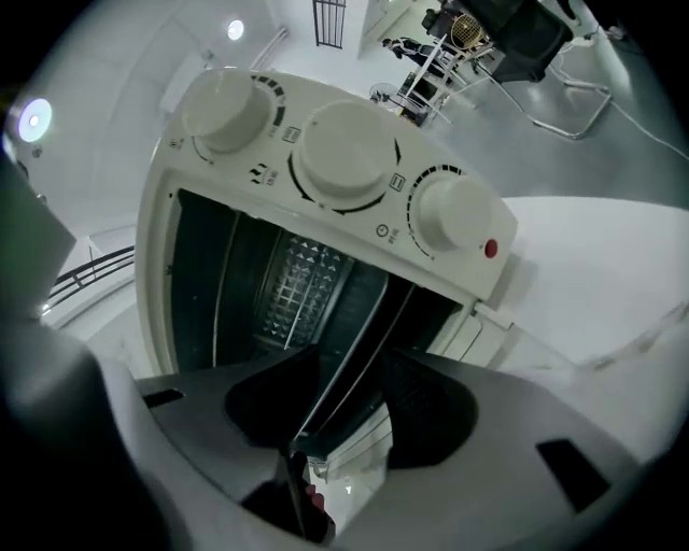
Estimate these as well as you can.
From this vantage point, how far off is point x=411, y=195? Maybe 74 mm.
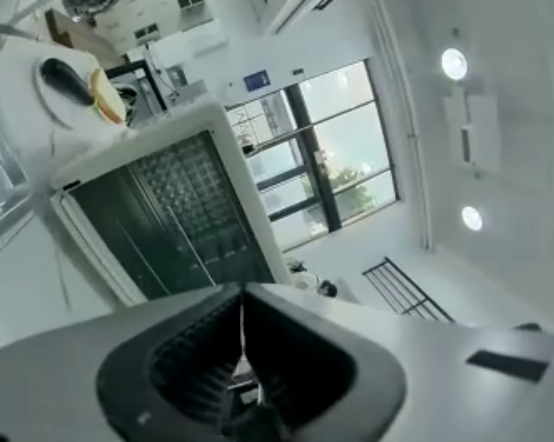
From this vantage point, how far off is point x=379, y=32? Maybe 3843 mm.
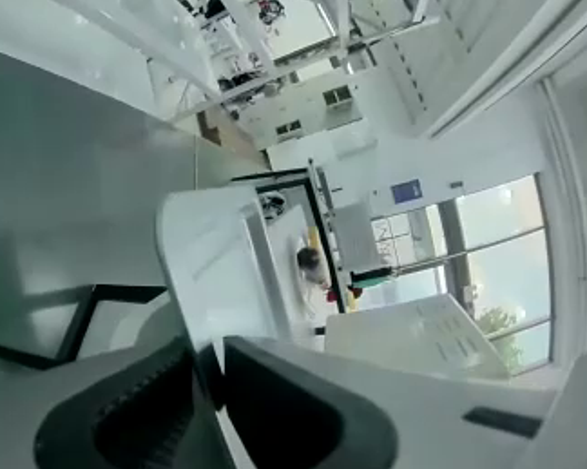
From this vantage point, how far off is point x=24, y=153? Maybe 566 mm.
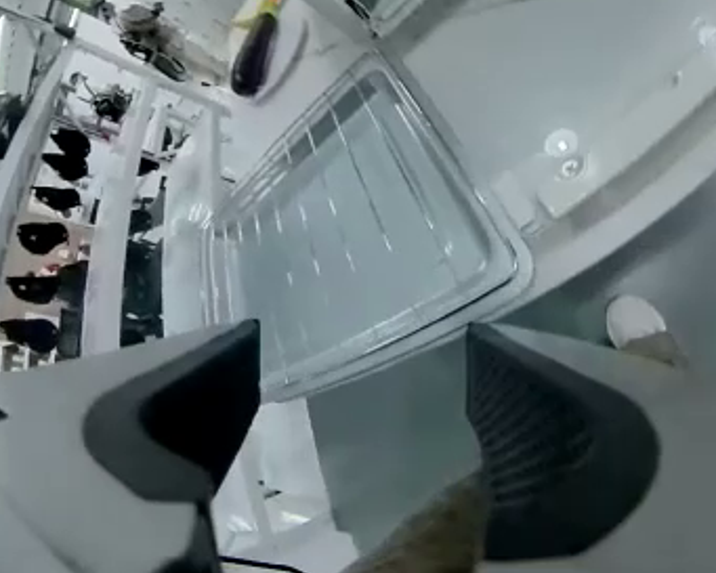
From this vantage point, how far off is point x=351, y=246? Maybe 253 mm.
